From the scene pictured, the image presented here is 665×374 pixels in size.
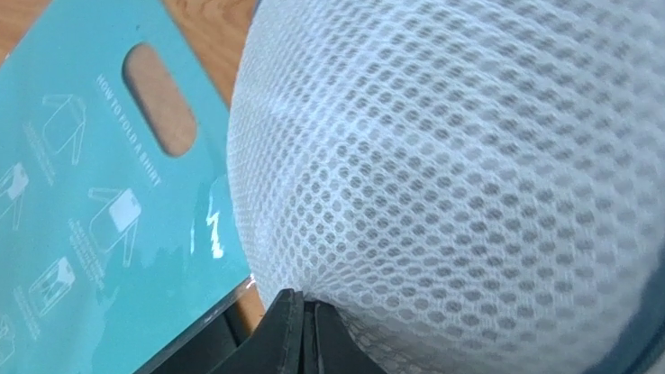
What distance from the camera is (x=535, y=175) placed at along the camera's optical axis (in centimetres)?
9.6

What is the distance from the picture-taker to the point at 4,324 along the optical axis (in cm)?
40.1

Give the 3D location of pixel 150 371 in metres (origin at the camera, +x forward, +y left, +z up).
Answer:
(0.340, 0.111, -0.112)

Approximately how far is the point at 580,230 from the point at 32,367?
0.400 meters

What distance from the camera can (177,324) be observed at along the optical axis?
0.332 metres

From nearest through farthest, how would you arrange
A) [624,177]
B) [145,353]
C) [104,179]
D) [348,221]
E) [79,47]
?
1. [624,177]
2. [348,221]
3. [145,353]
4. [104,179]
5. [79,47]

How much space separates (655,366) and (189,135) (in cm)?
29.0

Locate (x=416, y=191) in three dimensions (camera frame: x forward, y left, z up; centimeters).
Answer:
(10.7, -1.5, -0.1)

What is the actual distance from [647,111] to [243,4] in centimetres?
27.6

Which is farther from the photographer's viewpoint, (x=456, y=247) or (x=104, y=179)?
(x=104, y=179)

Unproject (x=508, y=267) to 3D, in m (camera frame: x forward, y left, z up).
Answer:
(0.100, -0.030, -0.014)

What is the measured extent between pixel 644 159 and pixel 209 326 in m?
0.272

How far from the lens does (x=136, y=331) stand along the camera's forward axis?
34.7cm

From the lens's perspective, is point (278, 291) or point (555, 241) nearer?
point (555, 241)

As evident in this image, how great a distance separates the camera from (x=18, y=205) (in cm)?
40.4

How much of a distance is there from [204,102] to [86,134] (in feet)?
0.323

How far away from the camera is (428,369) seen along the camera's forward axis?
0.112 metres

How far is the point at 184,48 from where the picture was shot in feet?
1.156

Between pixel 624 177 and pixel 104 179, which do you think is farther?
pixel 104 179

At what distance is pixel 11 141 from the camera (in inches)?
16.26

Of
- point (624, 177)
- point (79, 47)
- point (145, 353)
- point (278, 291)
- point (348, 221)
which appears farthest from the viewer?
point (79, 47)

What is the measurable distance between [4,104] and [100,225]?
0.447 ft

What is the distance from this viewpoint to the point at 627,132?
9.2cm
